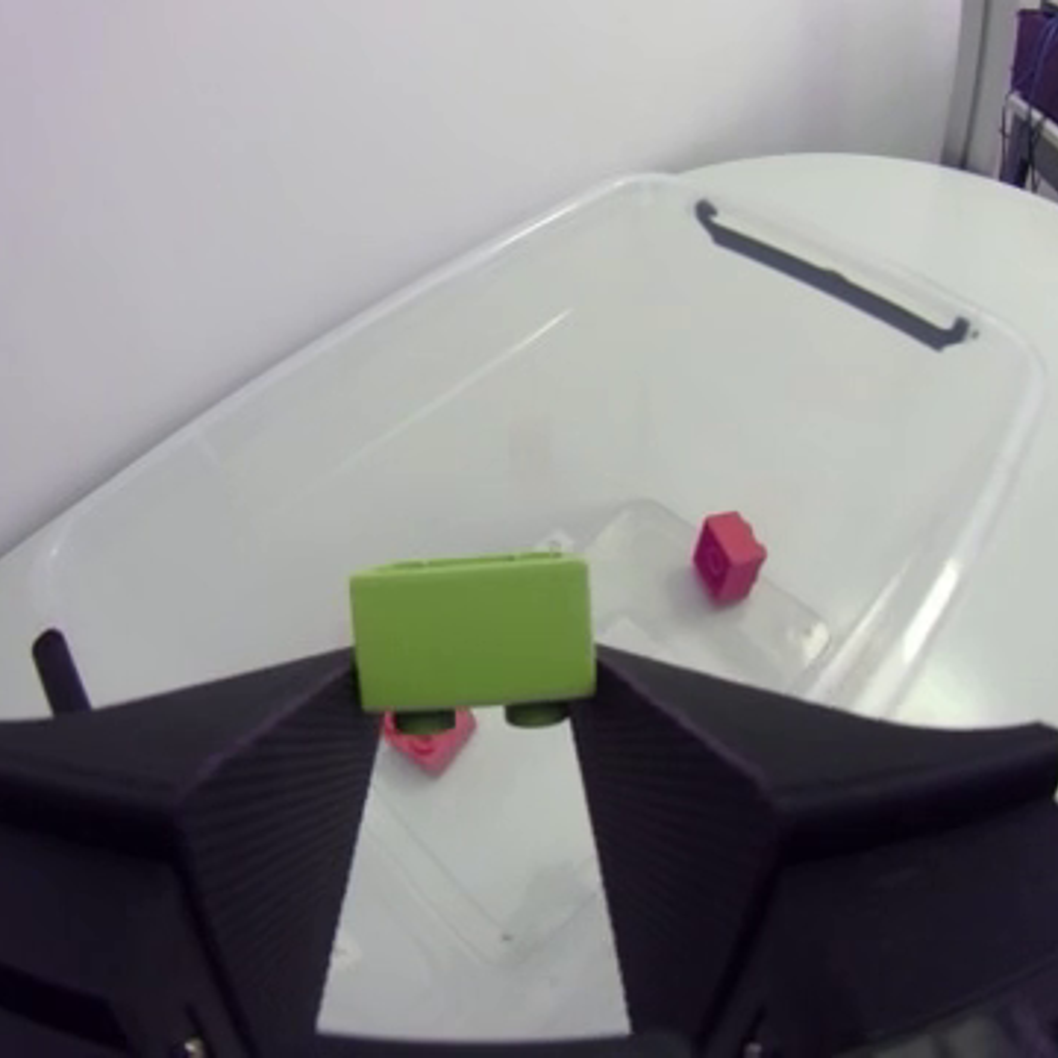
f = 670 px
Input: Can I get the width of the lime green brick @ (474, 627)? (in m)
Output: 0.020 m.
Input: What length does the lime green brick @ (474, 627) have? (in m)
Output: 0.031 m.
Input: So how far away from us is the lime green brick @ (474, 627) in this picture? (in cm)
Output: 8.7 cm.
